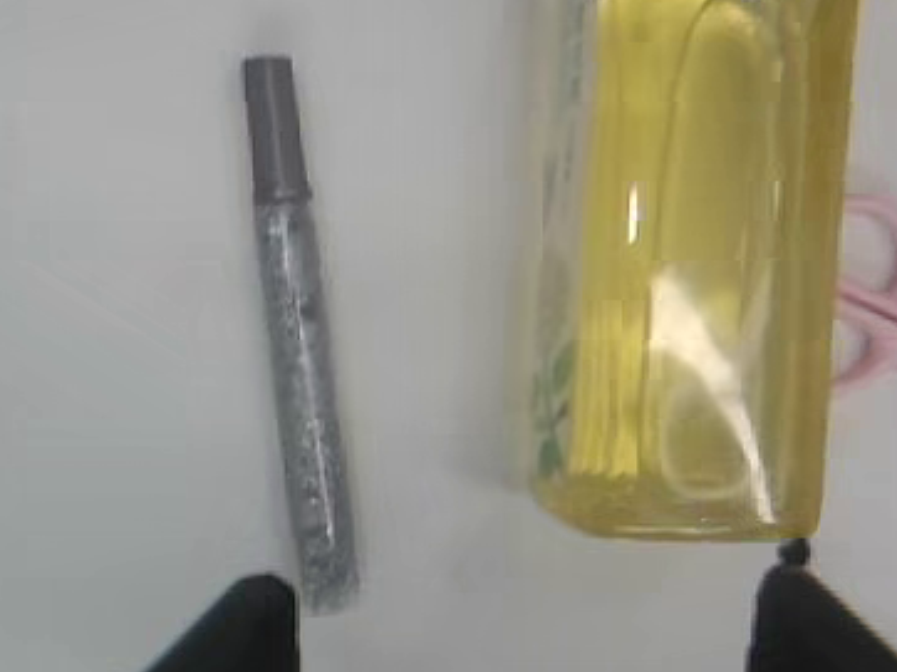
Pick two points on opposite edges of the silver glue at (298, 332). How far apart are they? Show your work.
True size ≈ 12.9 cm
Endpoints: (264, 54), (332, 608)
Size in the image = √((332 − 264)² + (608 − 54)²) = 558 px
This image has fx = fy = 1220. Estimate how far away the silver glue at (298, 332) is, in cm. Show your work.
Depth = focal length × true size / size in the image = 1220 × 12.9 / 558 = 28.2 cm
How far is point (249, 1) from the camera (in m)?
0.285
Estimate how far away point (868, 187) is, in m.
0.312
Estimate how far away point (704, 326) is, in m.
0.250
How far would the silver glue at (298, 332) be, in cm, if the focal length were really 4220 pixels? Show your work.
Depth = focal length × true size / size in the image = 4220 × 12.9 / 558 = 97.6 cm
